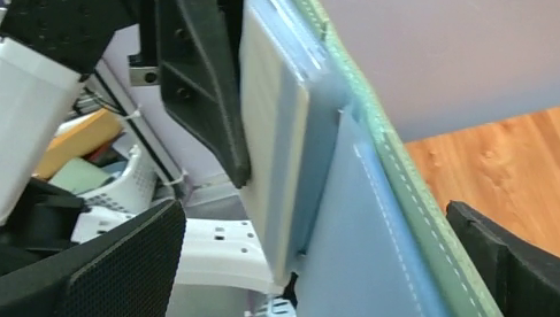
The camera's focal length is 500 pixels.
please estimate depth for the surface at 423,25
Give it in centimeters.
66.0 centimeters
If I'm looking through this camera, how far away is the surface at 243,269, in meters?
0.468 meters
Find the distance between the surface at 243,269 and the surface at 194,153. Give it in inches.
15.3 inches
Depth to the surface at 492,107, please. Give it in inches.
28.8 inches
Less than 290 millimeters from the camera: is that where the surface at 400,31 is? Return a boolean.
false
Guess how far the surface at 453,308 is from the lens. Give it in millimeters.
92 millimeters
